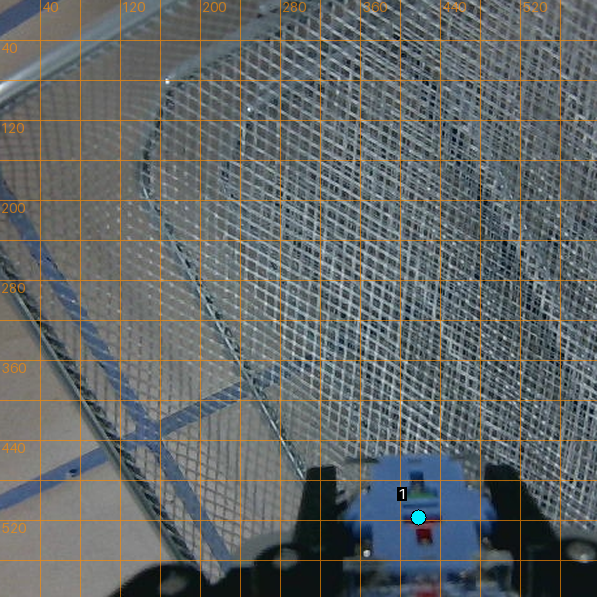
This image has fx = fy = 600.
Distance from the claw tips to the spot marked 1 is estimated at 1 inch.
